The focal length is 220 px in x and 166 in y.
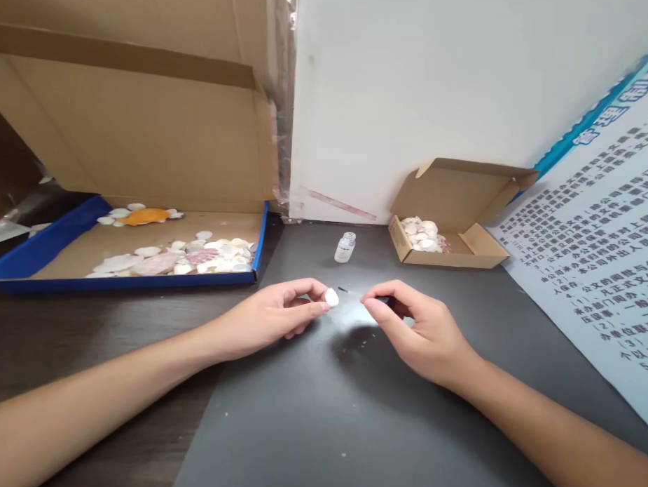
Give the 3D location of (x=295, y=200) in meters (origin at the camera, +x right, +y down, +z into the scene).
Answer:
(-0.048, -0.098, 0.384)

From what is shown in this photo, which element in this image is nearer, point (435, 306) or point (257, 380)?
point (435, 306)

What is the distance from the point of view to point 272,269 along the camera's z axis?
328 mm

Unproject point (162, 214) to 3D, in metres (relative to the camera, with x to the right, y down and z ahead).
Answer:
(-0.270, -0.064, 0.388)

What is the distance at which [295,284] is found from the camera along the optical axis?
0.23m

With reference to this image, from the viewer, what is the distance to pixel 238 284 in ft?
0.97

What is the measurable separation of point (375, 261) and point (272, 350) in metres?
0.21

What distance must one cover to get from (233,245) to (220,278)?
2.97 inches

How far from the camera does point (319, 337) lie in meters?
0.25

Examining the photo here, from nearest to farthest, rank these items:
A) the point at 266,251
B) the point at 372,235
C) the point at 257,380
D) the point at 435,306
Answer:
the point at 435,306
the point at 257,380
the point at 266,251
the point at 372,235

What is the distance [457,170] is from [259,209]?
339 mm

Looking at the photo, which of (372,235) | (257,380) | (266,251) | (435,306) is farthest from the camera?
(372,235)

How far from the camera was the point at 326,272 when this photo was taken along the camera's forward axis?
33.1cm

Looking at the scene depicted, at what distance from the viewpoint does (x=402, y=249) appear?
1.176 ft

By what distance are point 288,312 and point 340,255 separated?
15.6 cm

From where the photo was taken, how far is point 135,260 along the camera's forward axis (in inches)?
12.01

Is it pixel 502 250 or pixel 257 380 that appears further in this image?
pixel 502 250

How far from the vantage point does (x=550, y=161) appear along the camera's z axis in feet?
1.08

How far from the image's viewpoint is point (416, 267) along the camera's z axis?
0.36m

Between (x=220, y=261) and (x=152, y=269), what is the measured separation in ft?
0.24

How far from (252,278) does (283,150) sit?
24.1cm

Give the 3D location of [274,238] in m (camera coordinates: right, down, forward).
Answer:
(-0.084, -0.011, 0.382)
